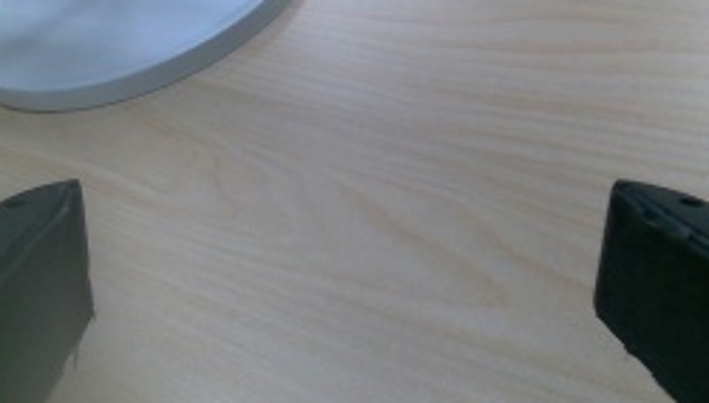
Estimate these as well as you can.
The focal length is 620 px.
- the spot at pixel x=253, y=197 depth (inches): 8.7
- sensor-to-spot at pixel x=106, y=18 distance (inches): 11.8
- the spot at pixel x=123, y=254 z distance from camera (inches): 8.4
